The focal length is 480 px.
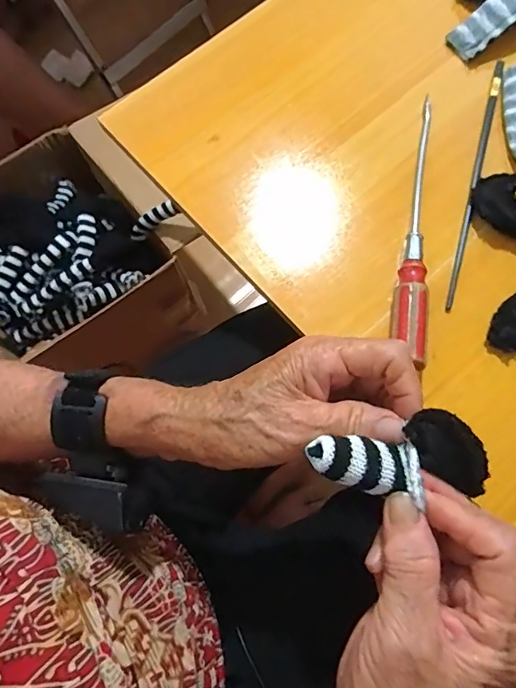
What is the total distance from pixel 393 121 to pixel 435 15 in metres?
0.136

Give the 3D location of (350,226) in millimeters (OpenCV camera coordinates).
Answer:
(75, -94, 383)

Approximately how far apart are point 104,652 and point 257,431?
0.515 ft

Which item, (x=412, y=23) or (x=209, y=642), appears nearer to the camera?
(x=209, y=642)

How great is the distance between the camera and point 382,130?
0.410 meters

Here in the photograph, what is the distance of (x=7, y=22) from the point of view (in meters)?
1.076

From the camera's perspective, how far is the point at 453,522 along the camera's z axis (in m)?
0.199

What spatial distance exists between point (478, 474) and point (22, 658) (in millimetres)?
227

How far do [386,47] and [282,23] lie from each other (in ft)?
0.322

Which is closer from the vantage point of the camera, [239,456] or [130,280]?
[239,456]

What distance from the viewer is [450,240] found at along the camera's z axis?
0.372 metres

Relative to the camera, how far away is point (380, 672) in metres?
0.185

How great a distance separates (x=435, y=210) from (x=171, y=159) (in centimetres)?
22.3

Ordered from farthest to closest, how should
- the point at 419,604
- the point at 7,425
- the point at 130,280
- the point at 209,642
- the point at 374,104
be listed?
the point at 130,280
the point at 374,104
the point at 209,642
the point at 7,425
the point at 419,604

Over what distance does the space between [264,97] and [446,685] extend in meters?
0.433

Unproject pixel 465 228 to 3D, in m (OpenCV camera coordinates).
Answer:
(0.163, -0.091, 0.372)

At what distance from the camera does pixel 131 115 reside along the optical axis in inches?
16.79

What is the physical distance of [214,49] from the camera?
444 mm

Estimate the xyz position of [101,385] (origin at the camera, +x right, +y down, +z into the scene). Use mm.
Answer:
(-89, 24, 275)

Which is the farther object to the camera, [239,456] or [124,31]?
[124,31]

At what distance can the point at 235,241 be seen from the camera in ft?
1.254

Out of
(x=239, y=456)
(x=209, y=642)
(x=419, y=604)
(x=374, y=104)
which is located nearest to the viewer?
(x=419, y=604)

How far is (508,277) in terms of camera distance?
14.10 inches
